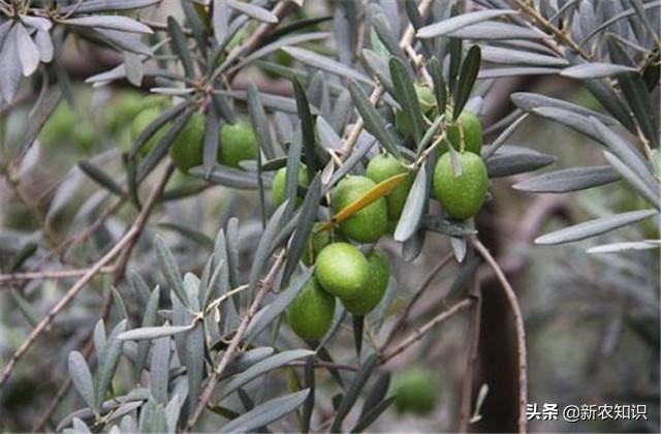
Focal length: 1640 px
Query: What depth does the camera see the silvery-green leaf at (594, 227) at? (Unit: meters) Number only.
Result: 0.579
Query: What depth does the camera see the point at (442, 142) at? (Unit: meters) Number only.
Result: 0.605
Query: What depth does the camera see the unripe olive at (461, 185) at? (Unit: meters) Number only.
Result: 0.596
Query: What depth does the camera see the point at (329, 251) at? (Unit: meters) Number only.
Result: 0.593
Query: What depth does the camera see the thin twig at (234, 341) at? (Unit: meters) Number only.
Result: 0.585
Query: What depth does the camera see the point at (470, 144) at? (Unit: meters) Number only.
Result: 0.613
